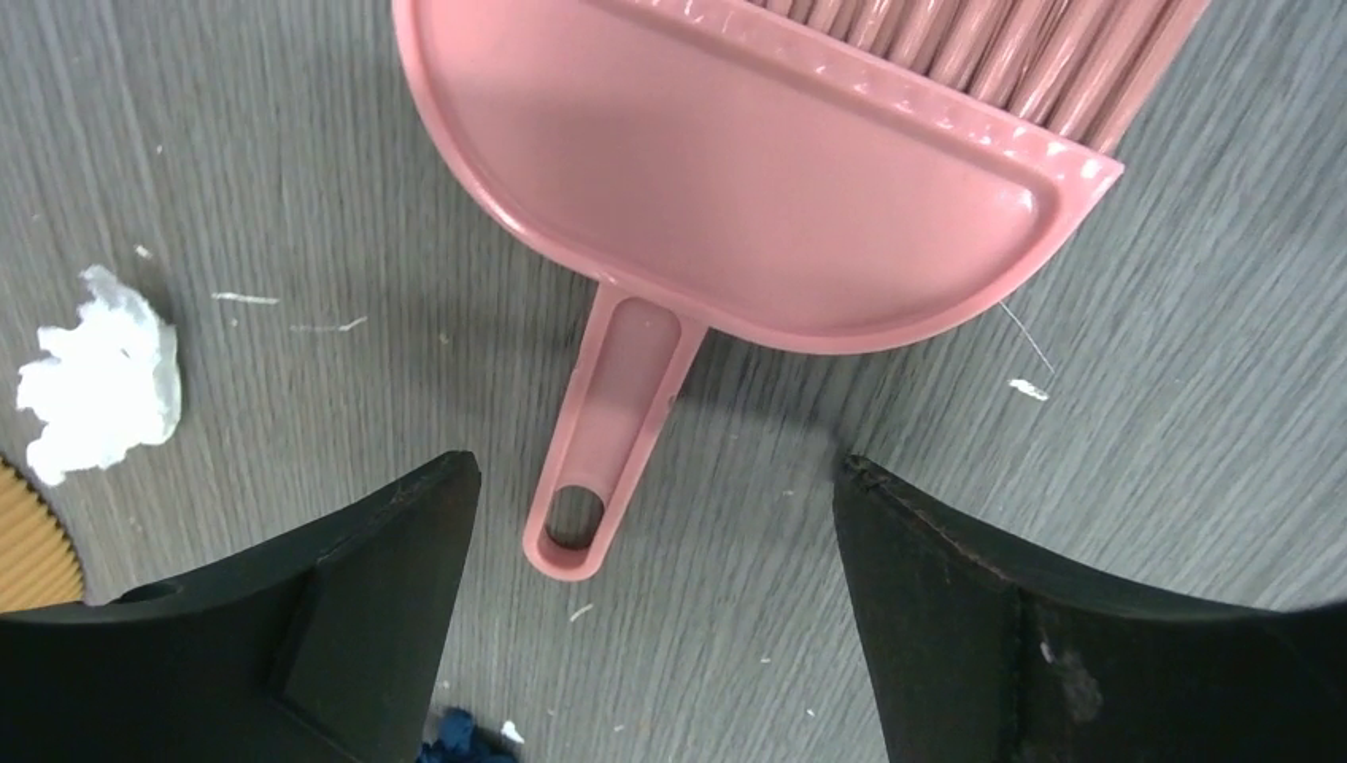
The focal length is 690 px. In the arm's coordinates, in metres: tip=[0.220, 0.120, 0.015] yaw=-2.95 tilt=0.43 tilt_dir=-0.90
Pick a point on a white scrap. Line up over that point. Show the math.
White scrap: at (100, 390)
Where the gripper would land: (654, 464)
Error right in the picture ≈ -0.127 m
Error up in the picture ≈ 0.011 m
Picture right, in the arm's axes = (cos(yaw), sin(yaw)) = (cos(-2.95), sin(-2.95)) = (-0.982, -0.190)
Picture up, in the arm's axes = (-sin(yaw), cos(yaw)) = (0.190, -0.982)
Move = error right × picture right + error up × picture up = -0.127 × (-0.982, -0.190) + 0.011 × (0.190, -0.982) = (0.127, 0.013) m
New position = tip + move = (0.220, 0.120) + (0.127, 0.013) = (0.347, 0.133) m
Distance to move = √(0.127² + 0.013²) = 0.128 m
Lined up to begin with (within 0.02 m)? 0.128 ≥ 0.02, so no
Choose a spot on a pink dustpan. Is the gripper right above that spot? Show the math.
Pink dustpan: at (793, 199)
Where the gripper would land: (654, 464)
Error right in the picture ≈ 0.025 m
Error up in the picture ≈ 0.059 m
Picture right, in the arm's axes = (cos(yaw), sin(yaw)) = (cos(-2.95), sin(-2.95)) = (-0.982, -0.190)
Picture up, in the arm's axes = (-sin(yaw), cos(yaw)) = (0.190, -0.982)
Move = error right × picture right + error up × picture up = 0.025 × (-0.982, -0.190) + 0.059 × (0.190, -0.982) = (-0.013, -0.063) m
New position = tip + move = (0.220, 0.120) + (-0.013, -0.063) = (0.207, 0.057) m
Distance to move = √((-0.013)² + (-0.063)²) = 0.064 m
Lined up (within 0.02 m)? 0.064 ≥ 0.02, so no
